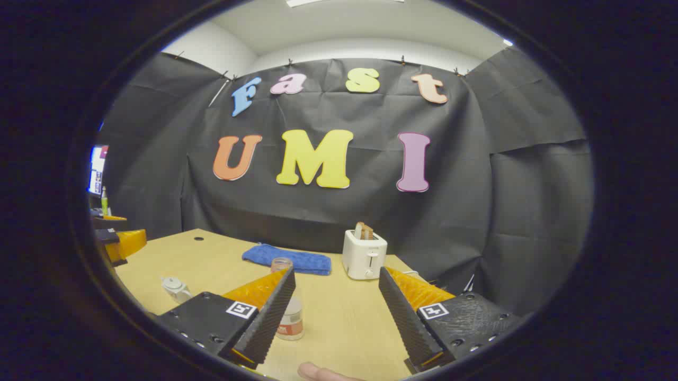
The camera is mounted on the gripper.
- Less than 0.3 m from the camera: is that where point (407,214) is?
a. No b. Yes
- a. No
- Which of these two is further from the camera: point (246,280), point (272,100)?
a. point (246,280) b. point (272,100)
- b. point (272,100)
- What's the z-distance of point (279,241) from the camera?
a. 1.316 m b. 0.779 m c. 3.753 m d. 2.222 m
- b. 0.779 m
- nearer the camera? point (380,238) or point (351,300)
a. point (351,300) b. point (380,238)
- a. point (351,300)
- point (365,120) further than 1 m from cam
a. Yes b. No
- b. No
